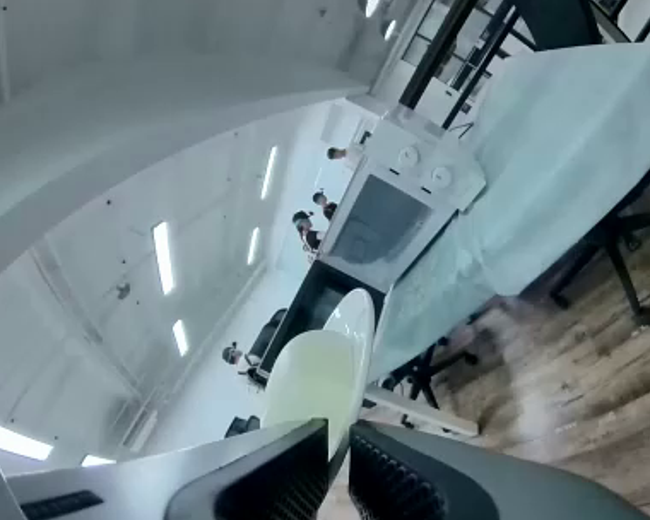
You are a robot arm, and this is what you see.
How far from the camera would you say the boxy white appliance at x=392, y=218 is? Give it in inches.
24.2 in
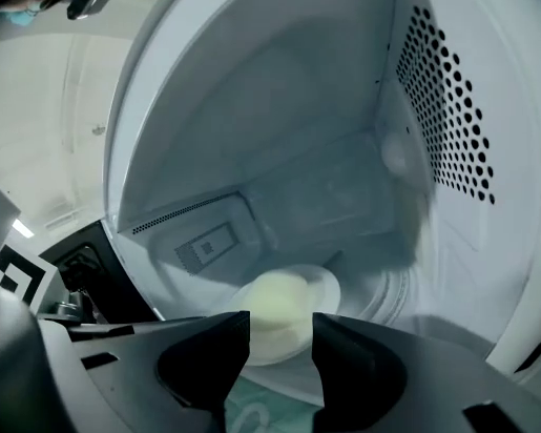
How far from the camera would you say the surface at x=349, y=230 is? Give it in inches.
10.8 in
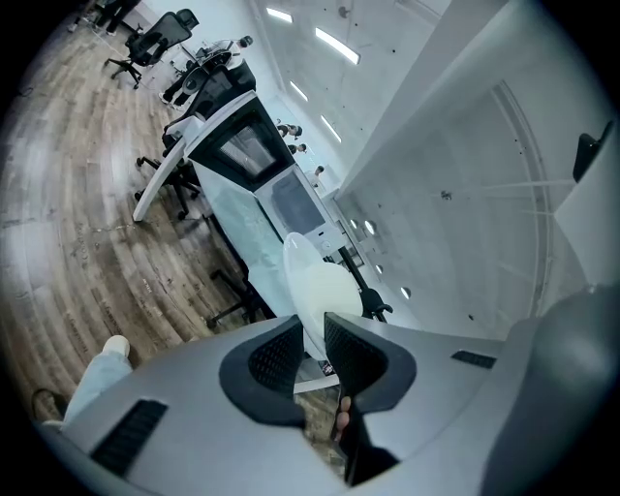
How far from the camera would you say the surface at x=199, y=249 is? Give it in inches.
40.7 in
